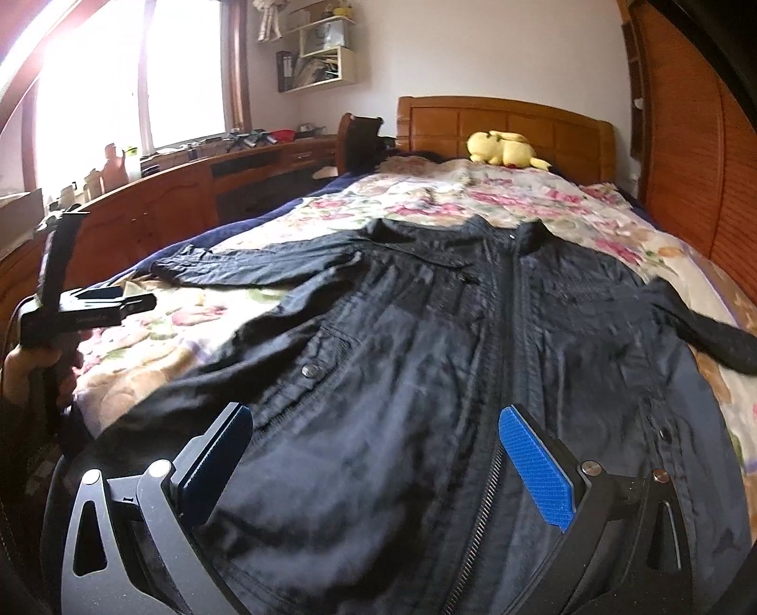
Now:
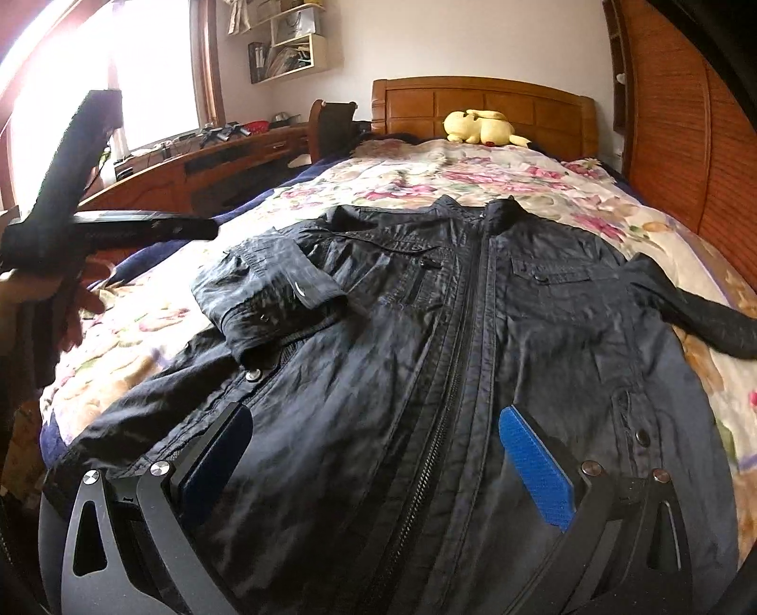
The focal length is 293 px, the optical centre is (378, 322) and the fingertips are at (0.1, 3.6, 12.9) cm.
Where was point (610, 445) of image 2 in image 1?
[640, 439]
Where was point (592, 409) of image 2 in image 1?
[623, 409]
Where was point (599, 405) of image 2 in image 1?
[628, 406]
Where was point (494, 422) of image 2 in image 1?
[544, 419]
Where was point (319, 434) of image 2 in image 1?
[396, 427]
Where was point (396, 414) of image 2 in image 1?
[463, 410]
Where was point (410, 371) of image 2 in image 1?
[466, 373]
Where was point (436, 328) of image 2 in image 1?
[483, 336]
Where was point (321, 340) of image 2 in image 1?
[379, 343]
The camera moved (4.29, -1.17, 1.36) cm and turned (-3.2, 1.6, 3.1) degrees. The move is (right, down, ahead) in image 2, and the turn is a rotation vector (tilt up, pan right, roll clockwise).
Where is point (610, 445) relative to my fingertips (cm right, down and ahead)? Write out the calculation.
In image 1: (640, 439)
Lens distortion: too large to triangulate
Estimated depth: about 13.3 cm
Right of the camera: about 15.1 cm
Down from the camera: about 8.0 cm
From the fingertips = (right, down, depth) - fingertips = (15.1, 8.0, 13.3) - (0.1, 3.6, 12.9) = (15.0, 4.4, 0.4) cm
Is that point where the fingertips would close? no
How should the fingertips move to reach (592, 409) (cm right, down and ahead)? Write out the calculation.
In image 1: (623, 409)
Lens distortion: too large to triangulate
Estimated depth: about 16.3 cm
Right of the camera: about 15.5 cm
Down from the camera: about 6.3 cm
From the fingertips = (right, down, depth) - fingertips = (15.5, 6.3, 16.3) - (0.1, 3.6, 12.9) = (15.4, 2.7, 3.4) cm
Is that point where the fingertips would close? no
